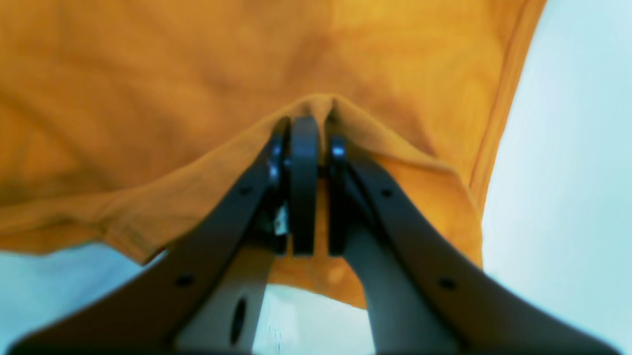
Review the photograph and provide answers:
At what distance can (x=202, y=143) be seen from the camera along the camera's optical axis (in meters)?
0.18

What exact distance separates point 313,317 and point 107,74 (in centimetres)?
18.7

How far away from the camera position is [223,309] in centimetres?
6.3

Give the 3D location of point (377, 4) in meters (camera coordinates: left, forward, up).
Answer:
(-0.032, 0.163, 0.090)

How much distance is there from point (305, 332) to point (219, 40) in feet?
0.59

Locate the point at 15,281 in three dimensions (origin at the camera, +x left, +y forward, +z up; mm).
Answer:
(200, 209, -70)

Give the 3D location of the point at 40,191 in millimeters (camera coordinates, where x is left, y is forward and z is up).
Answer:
(162, 185, -8)

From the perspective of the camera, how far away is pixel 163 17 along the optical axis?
0.17 m

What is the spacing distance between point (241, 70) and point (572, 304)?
236 millimetres

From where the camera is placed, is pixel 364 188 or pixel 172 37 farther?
pixel 172 37

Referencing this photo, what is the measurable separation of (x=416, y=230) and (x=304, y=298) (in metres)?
0.14

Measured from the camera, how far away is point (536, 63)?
169 mm

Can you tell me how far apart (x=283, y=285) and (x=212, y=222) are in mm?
132

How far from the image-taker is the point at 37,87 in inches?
6.94

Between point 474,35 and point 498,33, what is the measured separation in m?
0.01

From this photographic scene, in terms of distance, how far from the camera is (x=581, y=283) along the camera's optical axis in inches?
7.39

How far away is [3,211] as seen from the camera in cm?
18.3

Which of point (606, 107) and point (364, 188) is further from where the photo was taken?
point (606, 107)

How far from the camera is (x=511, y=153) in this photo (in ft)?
0.58

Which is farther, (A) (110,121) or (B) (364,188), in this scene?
(A) (110,121)

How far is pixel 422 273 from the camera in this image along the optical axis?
0.06 m
